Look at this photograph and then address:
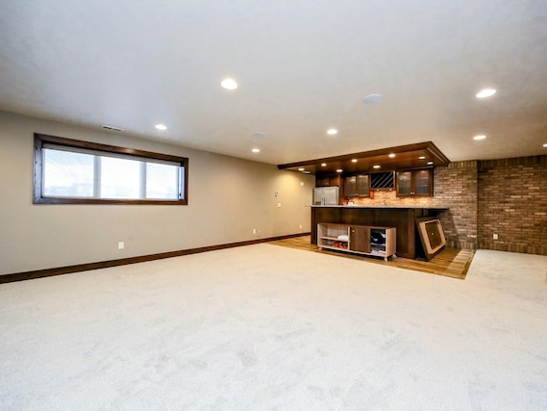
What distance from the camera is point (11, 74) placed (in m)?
2.61

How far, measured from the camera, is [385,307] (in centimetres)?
273

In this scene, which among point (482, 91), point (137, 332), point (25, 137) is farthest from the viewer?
point (25, 137)

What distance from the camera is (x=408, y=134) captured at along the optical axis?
168 inches

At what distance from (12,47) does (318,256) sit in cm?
505

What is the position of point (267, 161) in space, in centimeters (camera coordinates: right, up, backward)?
(-15, 124, -708)

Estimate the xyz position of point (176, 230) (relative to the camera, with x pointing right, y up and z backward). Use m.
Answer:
(-2.04, -0.52, -5.41)

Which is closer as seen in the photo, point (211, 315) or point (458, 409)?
point (458, 409)

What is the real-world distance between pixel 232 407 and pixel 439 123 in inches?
169

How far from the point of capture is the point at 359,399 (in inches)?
57.3

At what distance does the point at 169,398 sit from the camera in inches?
58.4

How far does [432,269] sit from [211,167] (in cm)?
495

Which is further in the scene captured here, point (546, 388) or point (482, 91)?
point (482, 91)

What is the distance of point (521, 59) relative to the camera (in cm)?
209

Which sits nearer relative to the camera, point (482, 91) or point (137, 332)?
point (137, 332)

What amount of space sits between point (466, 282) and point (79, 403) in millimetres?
4443

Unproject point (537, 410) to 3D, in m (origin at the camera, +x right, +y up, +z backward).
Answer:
(1.47, -1.14, -1.36)

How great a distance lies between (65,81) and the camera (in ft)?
8.90

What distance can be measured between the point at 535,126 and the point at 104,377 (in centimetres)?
600

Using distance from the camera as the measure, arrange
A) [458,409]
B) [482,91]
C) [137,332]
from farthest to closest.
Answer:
[482,91] → [137,332] → [458,409]

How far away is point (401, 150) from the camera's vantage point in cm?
509

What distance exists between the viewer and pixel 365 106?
317 centimetres

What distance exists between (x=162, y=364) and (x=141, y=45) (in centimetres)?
243
